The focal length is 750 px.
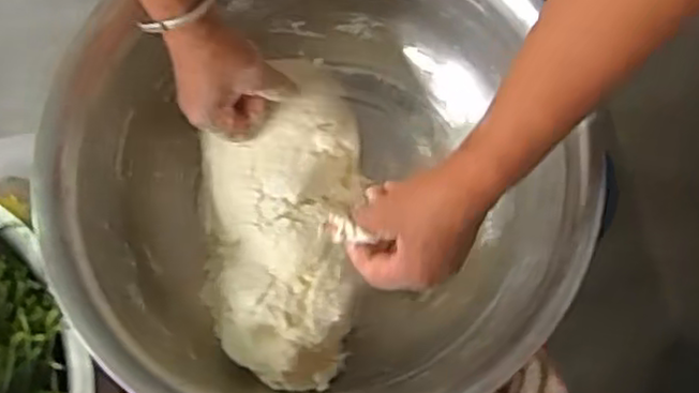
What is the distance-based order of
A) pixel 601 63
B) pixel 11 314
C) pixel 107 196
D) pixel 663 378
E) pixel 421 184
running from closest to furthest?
pixel 601 63 < pixel 421 184 < pixel 11 314 < pixel 107 196 < pixel 663 378

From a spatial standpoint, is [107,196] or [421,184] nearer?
[421,184]

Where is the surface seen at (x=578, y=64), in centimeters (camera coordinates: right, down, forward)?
(12.3, -7.1, 39.4)

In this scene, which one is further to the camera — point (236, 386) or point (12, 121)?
point (12, 121)

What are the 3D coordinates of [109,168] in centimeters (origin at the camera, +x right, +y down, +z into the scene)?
(-19.1, -2.2, 60.5)

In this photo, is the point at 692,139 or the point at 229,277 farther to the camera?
the point at 692,139

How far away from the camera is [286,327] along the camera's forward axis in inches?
22.07

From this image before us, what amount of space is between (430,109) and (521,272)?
0.607 ft

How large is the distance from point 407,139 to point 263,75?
175 millimetres

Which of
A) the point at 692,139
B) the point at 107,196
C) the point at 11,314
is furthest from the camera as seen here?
the point at 692,139

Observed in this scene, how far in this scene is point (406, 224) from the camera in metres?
0.478

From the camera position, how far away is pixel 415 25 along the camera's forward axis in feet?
2.157

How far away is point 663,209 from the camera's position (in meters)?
1.233

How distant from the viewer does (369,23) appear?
2.219 feet

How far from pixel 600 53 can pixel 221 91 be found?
0.277 m

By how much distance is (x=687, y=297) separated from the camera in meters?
1.177

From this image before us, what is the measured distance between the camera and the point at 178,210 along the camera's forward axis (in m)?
0.666

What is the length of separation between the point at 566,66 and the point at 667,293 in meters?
0.913

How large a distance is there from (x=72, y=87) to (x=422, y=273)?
0.301 meters

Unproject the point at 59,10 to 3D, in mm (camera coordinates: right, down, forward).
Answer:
(-534, -345, 1399)

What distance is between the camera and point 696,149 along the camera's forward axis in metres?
1.228

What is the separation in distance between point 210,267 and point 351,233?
0.658 feet

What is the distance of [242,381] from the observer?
0.593 metres
